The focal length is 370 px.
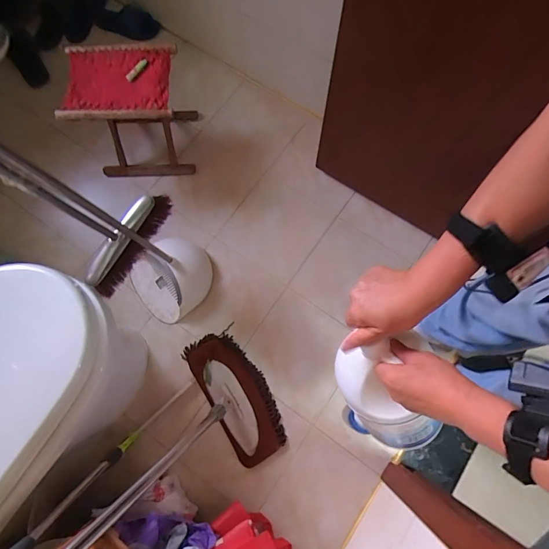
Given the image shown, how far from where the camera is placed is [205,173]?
135.1 cm

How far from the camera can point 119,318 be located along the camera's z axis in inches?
43.85

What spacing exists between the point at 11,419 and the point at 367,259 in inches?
41.18

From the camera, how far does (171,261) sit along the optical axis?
1.096m

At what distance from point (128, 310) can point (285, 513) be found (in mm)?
739

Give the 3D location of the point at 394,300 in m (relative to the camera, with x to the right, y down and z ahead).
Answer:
(0.143, 0.031, 0.436)

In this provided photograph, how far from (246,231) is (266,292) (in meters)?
0.223

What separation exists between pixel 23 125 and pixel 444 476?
1630 mm

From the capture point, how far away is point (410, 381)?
1.393 ft

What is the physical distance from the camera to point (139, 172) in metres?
1.292

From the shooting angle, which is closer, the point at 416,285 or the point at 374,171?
the point at 416,285

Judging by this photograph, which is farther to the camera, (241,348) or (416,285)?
(241,348)

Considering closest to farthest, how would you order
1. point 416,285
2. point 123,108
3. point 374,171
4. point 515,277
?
point 515,277 < point 416,285 < point 123,108 < point 374,171

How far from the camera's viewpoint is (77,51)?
1.048 meters

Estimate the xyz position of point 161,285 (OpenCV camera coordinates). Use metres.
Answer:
(-0.369, 0.035, 1.194)

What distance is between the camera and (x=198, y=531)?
2.950 feet

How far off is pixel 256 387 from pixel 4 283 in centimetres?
69.0

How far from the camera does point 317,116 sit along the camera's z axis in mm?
1425

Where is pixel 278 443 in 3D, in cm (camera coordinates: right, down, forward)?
(1.3, 48.8, 105.5)

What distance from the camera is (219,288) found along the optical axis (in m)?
1.174

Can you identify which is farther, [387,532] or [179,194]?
[179,194]

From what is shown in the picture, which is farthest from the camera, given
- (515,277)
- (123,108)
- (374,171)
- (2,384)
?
(374,171)

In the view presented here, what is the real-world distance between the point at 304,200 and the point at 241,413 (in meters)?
0.726
